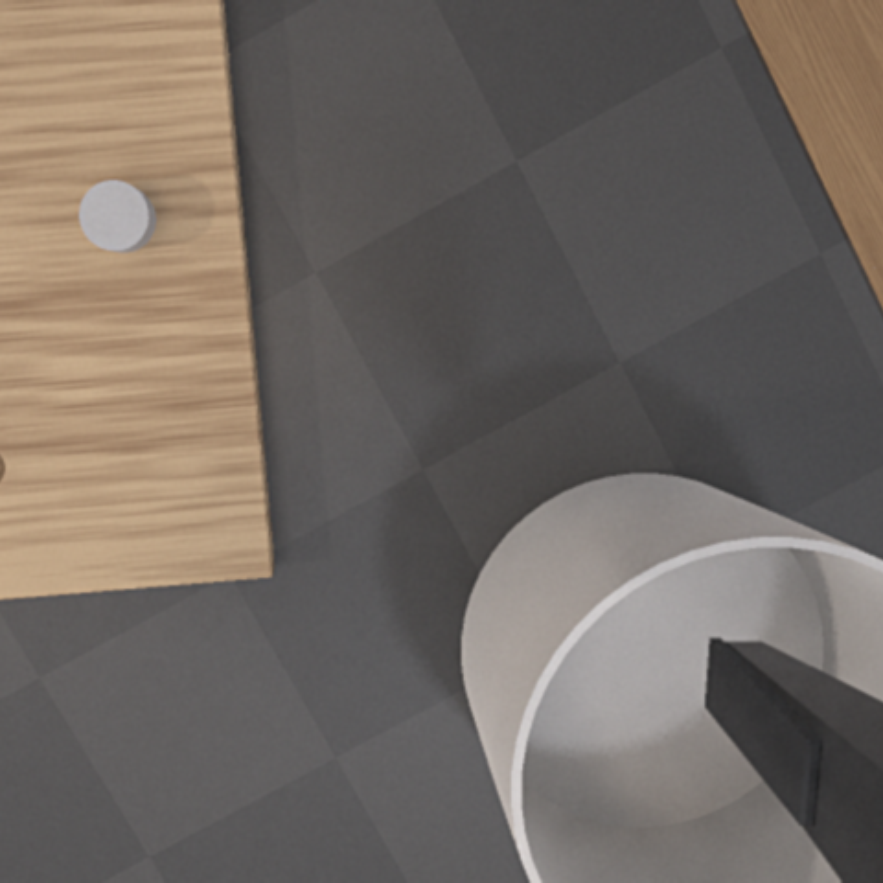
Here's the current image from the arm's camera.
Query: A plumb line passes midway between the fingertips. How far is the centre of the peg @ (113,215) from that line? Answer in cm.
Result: 8.1
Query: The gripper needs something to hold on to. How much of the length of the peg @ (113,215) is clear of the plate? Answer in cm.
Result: 1.0
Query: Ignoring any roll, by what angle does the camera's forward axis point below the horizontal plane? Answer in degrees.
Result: 80
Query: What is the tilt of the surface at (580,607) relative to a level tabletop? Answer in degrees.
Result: 89
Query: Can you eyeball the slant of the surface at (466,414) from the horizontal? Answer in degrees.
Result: 0
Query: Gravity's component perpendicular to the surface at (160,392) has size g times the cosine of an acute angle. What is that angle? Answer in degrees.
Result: 0
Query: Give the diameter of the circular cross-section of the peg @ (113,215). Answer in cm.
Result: 1.4
